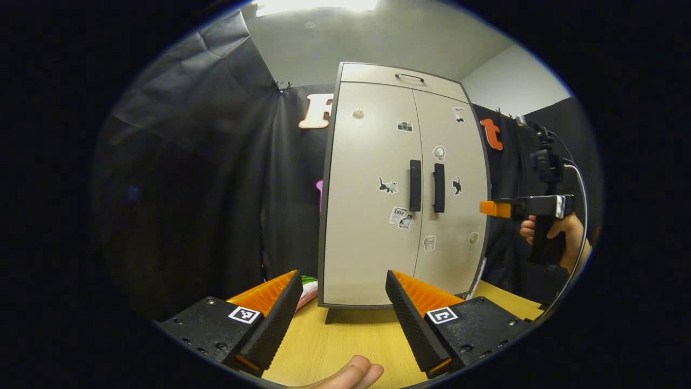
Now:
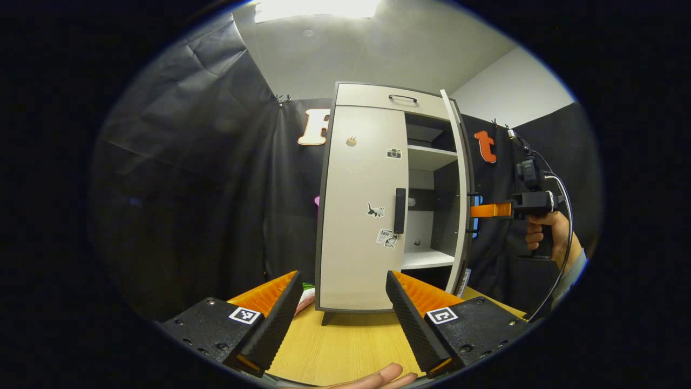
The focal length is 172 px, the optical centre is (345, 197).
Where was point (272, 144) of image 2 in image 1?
[272, 129]
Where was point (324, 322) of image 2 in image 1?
[328, 320]
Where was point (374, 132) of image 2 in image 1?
[383, 106]
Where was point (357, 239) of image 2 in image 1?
[367, 220]
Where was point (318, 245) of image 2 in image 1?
[322, 227]
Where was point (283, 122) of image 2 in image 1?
[284, 108]
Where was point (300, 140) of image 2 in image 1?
[301, 124]
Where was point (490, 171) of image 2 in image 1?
[498, 158]
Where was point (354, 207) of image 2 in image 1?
[363, 182]
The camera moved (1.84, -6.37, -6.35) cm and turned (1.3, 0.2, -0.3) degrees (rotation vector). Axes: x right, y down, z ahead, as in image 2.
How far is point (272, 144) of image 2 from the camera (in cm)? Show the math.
In image 1: (272, 129)
Lens distortion: too large to triangulate
Depth by eye ~ 97.1 cm
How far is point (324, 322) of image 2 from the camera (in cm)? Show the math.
In image 1: (328, 320)
Lens distortion: too large to triangulate
Depth by eye ~ 49.5 cm
